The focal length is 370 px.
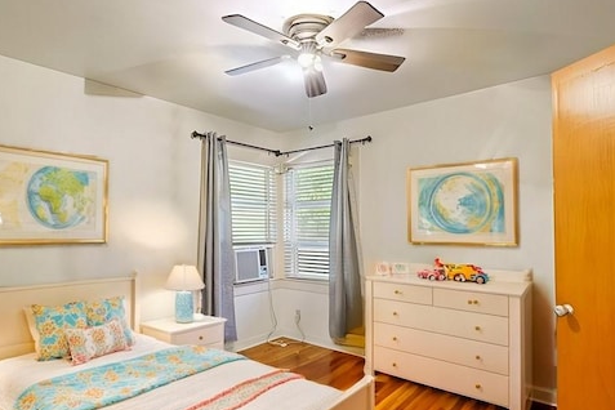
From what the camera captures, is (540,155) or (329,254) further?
(329,254)

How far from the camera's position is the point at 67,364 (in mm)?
2200

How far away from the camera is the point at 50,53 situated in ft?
8.33

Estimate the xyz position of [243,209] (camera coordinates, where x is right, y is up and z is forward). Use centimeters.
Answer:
(-76, -6, 430)

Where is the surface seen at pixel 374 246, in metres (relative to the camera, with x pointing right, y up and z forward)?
(0.71, -0.46, 3.92)

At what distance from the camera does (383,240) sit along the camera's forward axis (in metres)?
3.85

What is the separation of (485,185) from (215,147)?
2.55m

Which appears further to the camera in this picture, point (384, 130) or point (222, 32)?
point (384, 130)

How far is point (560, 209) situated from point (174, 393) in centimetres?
216

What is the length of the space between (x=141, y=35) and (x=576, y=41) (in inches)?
108

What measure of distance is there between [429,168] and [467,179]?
361 mm

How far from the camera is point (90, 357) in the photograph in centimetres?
226

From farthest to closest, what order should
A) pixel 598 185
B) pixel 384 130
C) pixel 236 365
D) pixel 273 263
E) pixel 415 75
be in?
pixel 273 263
pixel 384 130
pixel 415 75
pixel 236 365
pixel 598 185

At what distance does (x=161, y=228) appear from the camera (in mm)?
3409

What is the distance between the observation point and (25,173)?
261cm

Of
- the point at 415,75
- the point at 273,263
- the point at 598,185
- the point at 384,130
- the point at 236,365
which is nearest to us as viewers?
the point at 598,185

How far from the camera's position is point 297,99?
3.52 m

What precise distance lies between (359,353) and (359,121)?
8.27 ft

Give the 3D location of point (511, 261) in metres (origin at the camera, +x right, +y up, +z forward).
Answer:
(1.71, -0.48, 3.11)

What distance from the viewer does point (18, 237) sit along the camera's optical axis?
255cm

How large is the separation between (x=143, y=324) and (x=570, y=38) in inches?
148

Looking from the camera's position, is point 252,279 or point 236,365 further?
point 252,279

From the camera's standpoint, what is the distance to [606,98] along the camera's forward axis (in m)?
1.73
